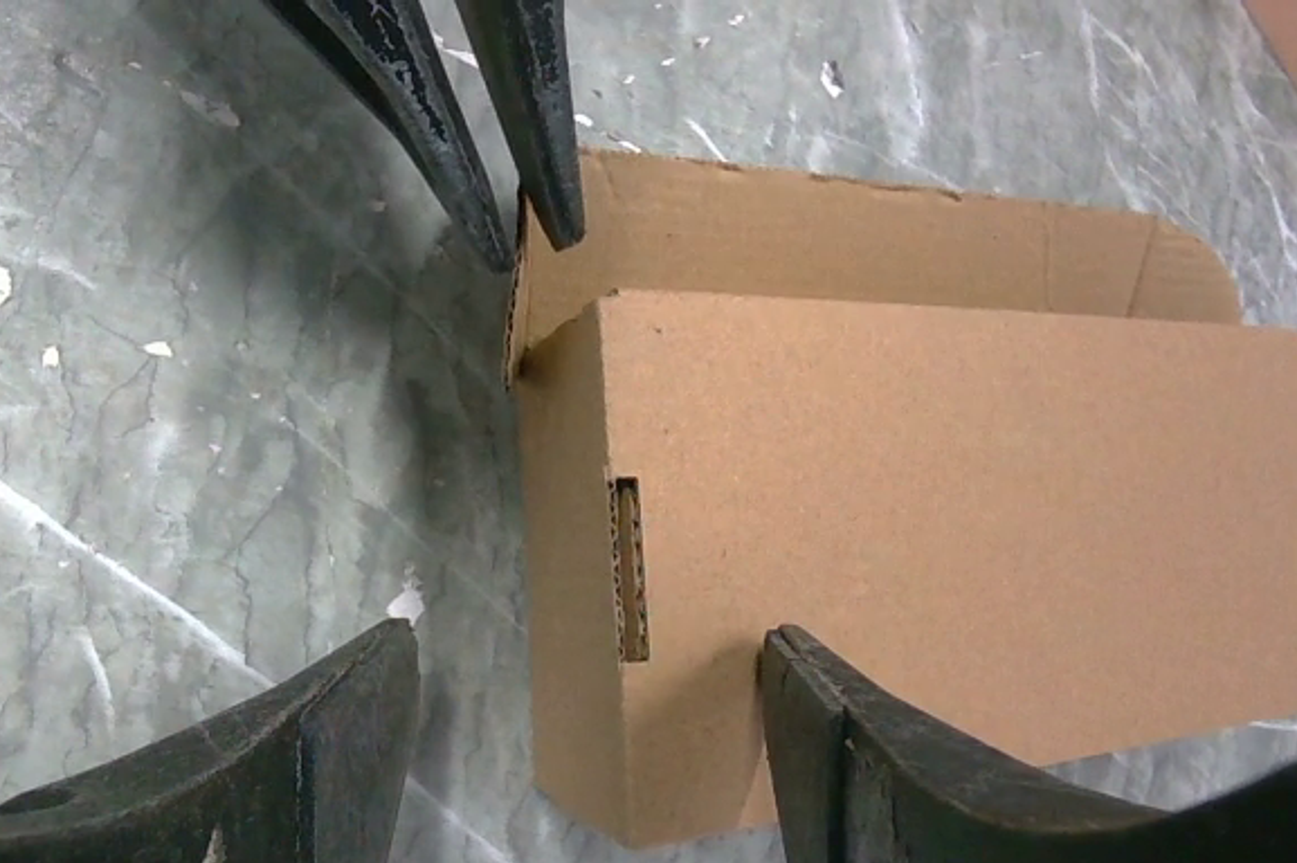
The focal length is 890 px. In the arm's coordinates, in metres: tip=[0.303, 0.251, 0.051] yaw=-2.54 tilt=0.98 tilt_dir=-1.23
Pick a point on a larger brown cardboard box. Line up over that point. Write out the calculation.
Larger brown cardboard box: at (981, 439)
Going straight down, the gripper lands at: (603, 632)
Error right in the picture ≈ 0.075 m
Error up in the picture ≈ 0.036 m
Picture right, in the arm's axes = (cos(yaw), sin(yaw)) = (cos(-2.54), sin(-2.54)) = (-0.824, -0.566)
Picture up, in the arm's axes = (-sin(yaw), cos(yaw)) = (0.566, -0.824)
Move = error right × picture right + error up × picture up = 0.075 × (-0.824, -0.566) + 0.036 × (0.566, -0.824) = (-0.041, -0.072) m
Target = tip + move = (0.303, 0.251) + (-0.041, -0.072) = (0.262, 0.179) m
Distance to move = √((-0.041)² + (-0.072)²) = 0.083 m
Lined up before the move (within 0.02 m)? 0.083 ≥ 0.02, so no
